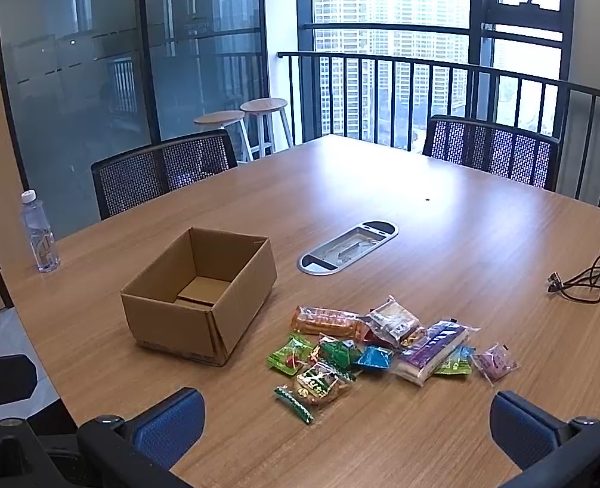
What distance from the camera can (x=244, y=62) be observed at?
2758mm

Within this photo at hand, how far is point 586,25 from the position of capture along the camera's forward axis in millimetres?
1476

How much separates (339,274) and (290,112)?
7.568ft

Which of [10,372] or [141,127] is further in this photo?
[141,127]

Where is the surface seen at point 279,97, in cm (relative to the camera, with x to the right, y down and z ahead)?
(-14.3, -93.5, 274.2)

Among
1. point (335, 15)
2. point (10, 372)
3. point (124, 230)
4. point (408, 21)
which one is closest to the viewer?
point (10, 372)

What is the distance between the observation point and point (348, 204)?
1.049m

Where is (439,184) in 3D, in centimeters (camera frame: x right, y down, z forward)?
(36.7, -16.4, 113.6)

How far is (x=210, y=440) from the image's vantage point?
1.584ft

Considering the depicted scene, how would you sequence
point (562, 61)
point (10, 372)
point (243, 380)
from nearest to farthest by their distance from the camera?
point (10, 372)
point (243, 380)
point (562, 61)

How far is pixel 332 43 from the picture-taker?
2.725 m

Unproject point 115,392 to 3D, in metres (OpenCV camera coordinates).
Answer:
(-0.262, 0.199, 0.560)

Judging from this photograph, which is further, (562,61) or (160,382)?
(562,61)

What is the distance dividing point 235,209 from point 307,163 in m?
0.354

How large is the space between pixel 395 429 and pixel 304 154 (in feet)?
3.481

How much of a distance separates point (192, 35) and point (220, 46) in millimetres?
215

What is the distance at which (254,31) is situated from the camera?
272.1 centimetres

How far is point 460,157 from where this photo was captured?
4.556ft

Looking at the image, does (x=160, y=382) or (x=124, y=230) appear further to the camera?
(x=124, y=230)

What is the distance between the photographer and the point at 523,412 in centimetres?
10.1

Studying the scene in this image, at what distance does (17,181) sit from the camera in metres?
1.946

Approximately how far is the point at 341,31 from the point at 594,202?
1.855 meters

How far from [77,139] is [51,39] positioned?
0.581 m
